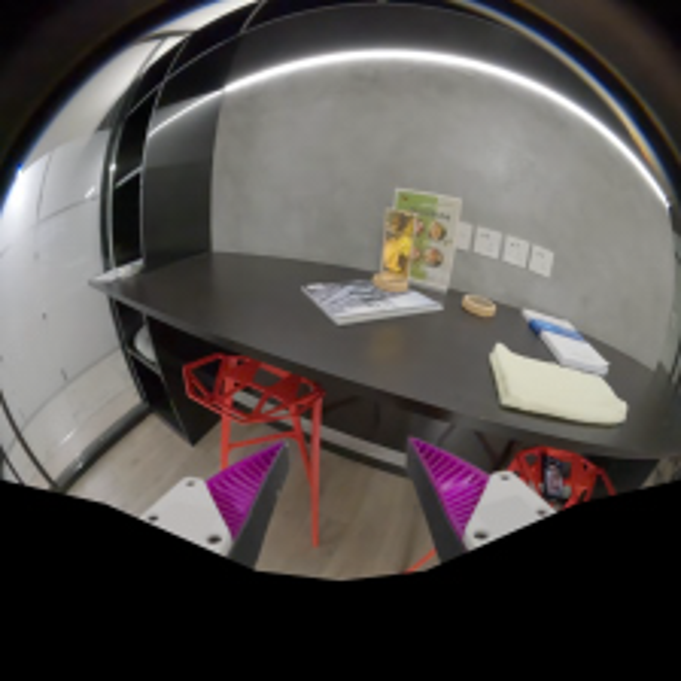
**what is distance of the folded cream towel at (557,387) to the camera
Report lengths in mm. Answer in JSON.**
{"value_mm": 375}

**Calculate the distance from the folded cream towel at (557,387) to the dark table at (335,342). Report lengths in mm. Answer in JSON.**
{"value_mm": 448}

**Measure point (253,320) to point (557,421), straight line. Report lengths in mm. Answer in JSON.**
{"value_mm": 608}

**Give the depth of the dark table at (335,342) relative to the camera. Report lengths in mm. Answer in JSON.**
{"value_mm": 480}

